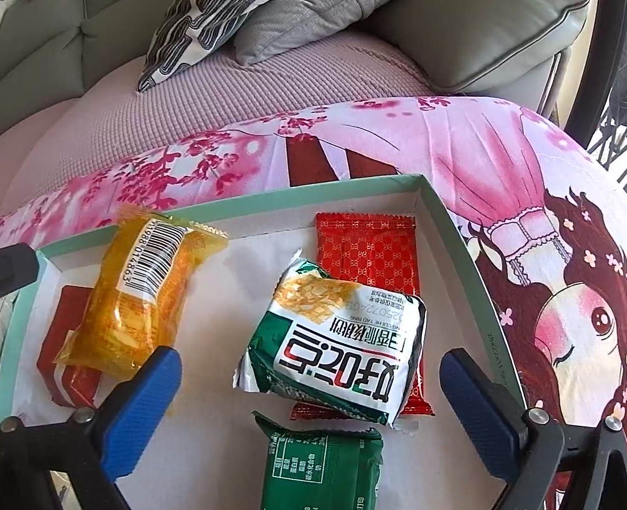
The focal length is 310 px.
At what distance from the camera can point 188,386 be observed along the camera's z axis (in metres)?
0.14

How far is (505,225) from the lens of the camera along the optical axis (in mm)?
181

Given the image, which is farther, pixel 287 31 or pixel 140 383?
pixel 287 31

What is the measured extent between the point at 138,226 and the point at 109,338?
5.8 centimetres

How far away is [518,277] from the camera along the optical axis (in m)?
0.16

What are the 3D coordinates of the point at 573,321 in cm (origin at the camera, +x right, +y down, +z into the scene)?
(15.3, 3.8, 13.3)

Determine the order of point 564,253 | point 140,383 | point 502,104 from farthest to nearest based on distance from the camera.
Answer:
point 502,104
point 564,253
point 140,383

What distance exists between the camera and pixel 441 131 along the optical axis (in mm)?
245

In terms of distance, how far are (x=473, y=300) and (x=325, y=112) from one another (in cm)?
22.0

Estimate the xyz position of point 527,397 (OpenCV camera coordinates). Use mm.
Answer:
(108, 71, 117)

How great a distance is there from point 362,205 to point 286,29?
0.31 meters

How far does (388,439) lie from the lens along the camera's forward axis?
118 mm

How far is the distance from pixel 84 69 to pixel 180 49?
60.9 cm

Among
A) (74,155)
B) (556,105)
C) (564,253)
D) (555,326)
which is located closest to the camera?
(555,326)

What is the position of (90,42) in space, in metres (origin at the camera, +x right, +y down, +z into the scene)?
(-0.626, -0.606, 0.554)

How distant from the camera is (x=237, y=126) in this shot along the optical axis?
277 millimetres

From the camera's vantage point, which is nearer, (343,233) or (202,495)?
(202,495)

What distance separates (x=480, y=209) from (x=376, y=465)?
173 mm

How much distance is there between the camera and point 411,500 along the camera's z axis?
3.89 inches

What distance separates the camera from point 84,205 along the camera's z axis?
237 millimetres

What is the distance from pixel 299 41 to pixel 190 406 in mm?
432

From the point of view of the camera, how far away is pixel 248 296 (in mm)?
168

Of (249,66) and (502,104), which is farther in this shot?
(249,66)
